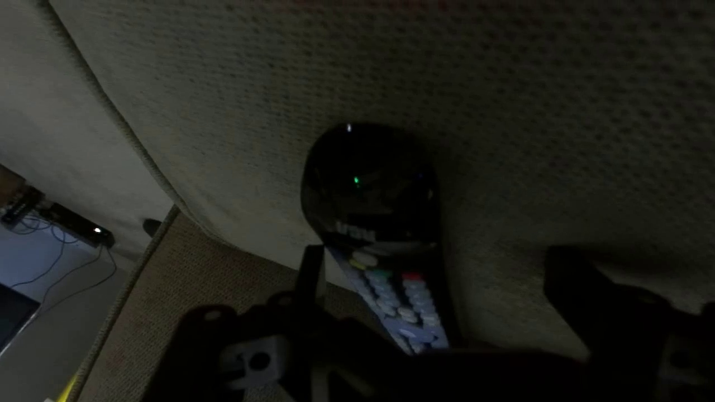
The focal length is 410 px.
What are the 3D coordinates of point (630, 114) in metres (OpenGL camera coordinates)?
(0.058, 0.020, -0.089)

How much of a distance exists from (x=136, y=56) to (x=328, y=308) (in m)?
0.238

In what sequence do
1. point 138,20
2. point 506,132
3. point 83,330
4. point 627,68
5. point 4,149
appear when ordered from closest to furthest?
1. point 627,68
2. point 506,132
3. point 138,20
4. point 4,149
5. point 83,330

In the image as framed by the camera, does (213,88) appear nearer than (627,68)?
No

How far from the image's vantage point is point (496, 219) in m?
0.141

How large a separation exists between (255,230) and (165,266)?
154mm

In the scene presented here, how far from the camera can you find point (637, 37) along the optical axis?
76 millimetres

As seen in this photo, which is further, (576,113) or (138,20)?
(138,20)

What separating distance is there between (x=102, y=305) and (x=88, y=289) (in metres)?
0.134

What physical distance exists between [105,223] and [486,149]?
2.776 m

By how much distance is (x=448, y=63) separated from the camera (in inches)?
3.81

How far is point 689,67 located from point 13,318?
2.763 meters

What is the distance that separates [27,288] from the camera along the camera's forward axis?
7.858ft

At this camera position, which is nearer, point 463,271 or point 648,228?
point 648,228

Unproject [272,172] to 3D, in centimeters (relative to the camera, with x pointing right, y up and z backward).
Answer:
(-3.8, 1.3, -17.7)

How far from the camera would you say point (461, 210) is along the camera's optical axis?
0.475ft

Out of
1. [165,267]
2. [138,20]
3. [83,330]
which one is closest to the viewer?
[138,20]

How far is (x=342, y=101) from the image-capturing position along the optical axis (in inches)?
4.81

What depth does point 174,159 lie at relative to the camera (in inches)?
8.61

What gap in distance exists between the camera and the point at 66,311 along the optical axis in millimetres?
2412

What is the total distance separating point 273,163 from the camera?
17.1cm

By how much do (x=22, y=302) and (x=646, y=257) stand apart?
109.69 inches

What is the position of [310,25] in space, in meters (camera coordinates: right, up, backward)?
(-0.013, 0.045, -0.104)
